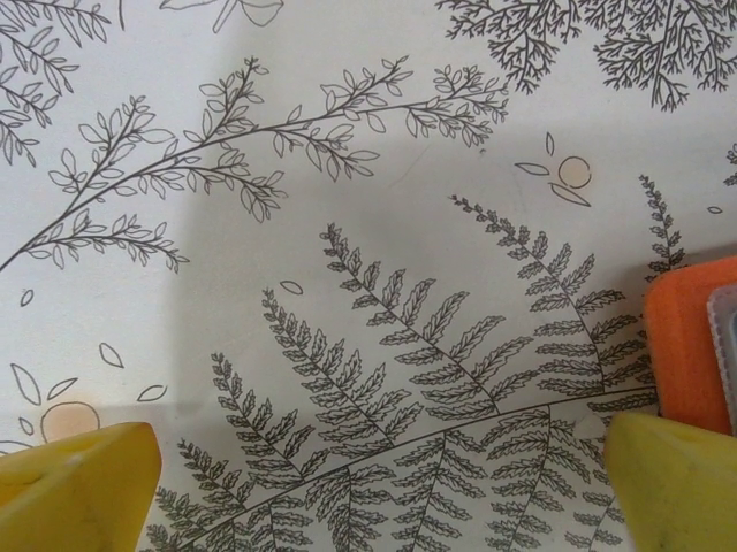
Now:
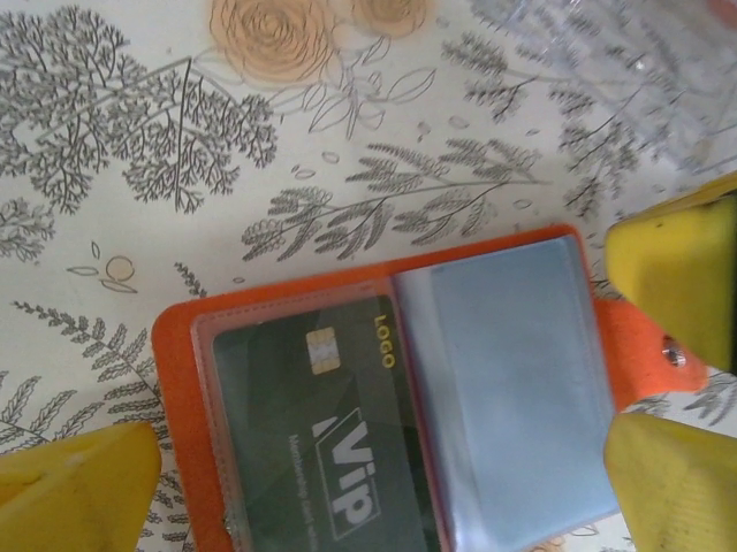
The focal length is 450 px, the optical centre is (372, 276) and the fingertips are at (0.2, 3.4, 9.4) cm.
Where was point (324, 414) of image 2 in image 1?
out of view
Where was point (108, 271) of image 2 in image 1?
[561, 174]
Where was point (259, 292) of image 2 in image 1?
out of view
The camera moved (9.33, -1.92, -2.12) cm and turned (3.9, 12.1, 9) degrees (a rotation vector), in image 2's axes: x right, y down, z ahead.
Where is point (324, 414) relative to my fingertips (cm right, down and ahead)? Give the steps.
In image 1: out of view, so can't triangulate
Depth ≈ 11.6 cm
Right of the camera = (x − centre x) × depth ÷ focal length = (324 − 372) × 11.6 ÷ 450 = -1.2 cm
Down from the camera = (y − centre y) × depth ÷ focal length = (414 − 276) × 11.6 ÷ 450 = 3.6 cm
Offset = (right, down, depth) − fingertips = (-1.2, 3.6, 11.6) − (0.2, 3.4, 9.4) = (-1.4, 0.2, 2.2) cm
If I closed now, would that point be between the fingertips? no
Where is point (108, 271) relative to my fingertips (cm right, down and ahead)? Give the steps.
In image 1: (561, 174)
Lens distortion: small
Without the rotation = (561, 174) rotated by (-3.9, -12.1, -9) degrees = (441, 192)
Shift in x = 441 − 108 = 333 px
Pixels from centre = 441 − 372 = 69 px
Depth = (focal length × move right − pixels from centre × move ahead) ÷ shift = (450 × 9.33 − 69 × (-2.12)) ÷ 333 = (4198.5 − (-146.28)) ÷ 333 = 4344.78 ÷ 333 = 13.0 cm
Right of the camera = (x − centre x) × depth ÷ focal length = (108 − 372) × 13.0 ÷ 450 = -7.6 cm
Down from the camera = (y − centre y) × depth ÷ focal length = (271 − 276) × 13.0 ÷ 450 = -0.1 cm
Offset = (right, down, depth) − fingertips = (-7.6, -0.1, 13.0) − (0.2, 3.4, 9.4) = (-7.8, -3.5, 3.6) cm
If I closed now, would that point be between the fingertips? no
